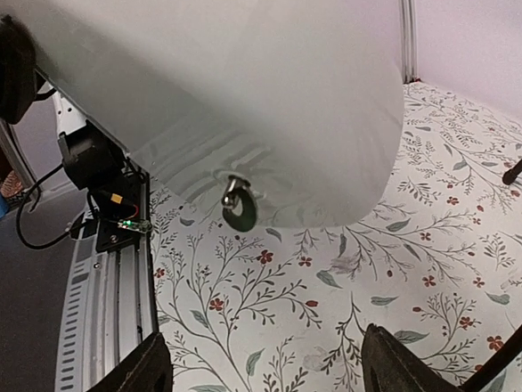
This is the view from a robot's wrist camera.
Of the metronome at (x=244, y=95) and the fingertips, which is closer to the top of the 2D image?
the metronome at (x=244, y=95)
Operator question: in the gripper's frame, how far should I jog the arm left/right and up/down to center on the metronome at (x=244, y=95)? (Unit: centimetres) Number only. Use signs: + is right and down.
-0.6, -7.7
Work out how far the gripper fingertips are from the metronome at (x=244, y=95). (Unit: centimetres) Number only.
7.9
